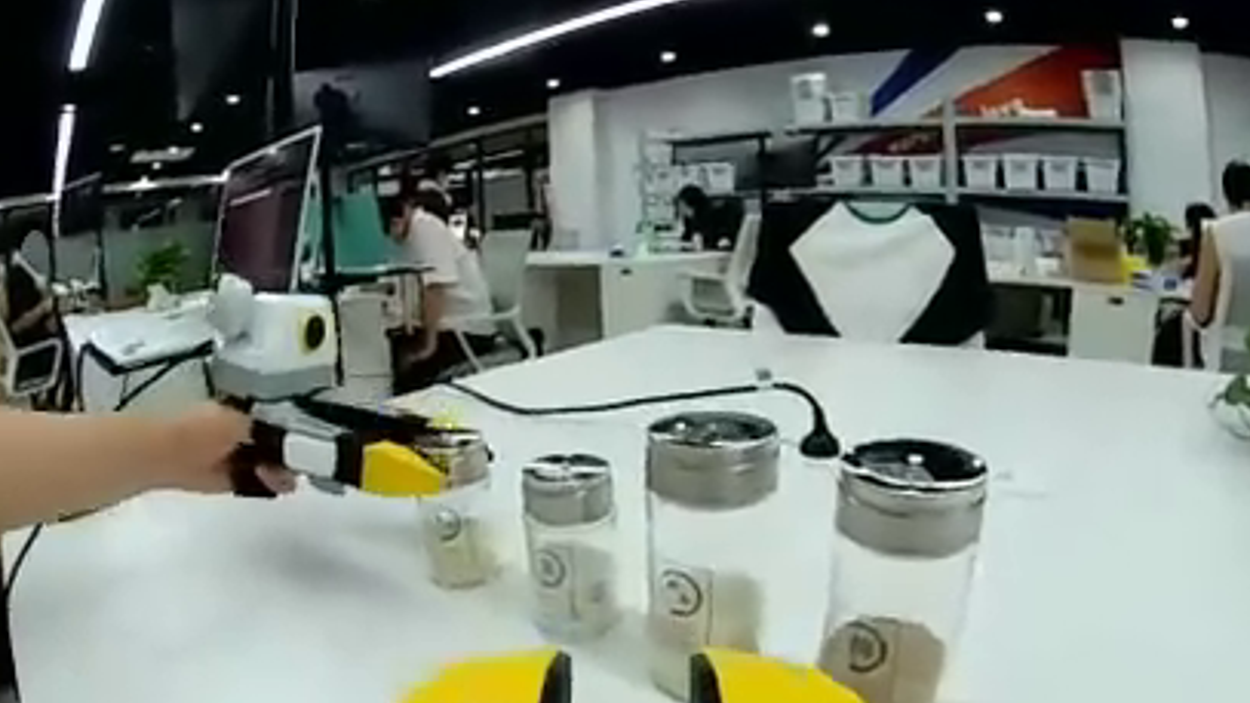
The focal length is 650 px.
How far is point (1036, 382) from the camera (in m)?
0.750
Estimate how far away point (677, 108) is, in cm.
556.1
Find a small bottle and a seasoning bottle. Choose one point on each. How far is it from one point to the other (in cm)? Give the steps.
Small bottle: pixel (563, 486), depth ≈ 29.8 cm
Seasoning bottle: pixel (913, 492), depth ≈ 18.5 cm
Gap across the image ≈ 12.0 cm
Depth gap = 29.8 - 18.5 = 11.3 cm
Straight-line distance = √(gap across the image² + depth gap²) = √(12.0² + 11.3²) = 16.5 cm
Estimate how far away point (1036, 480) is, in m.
0.452
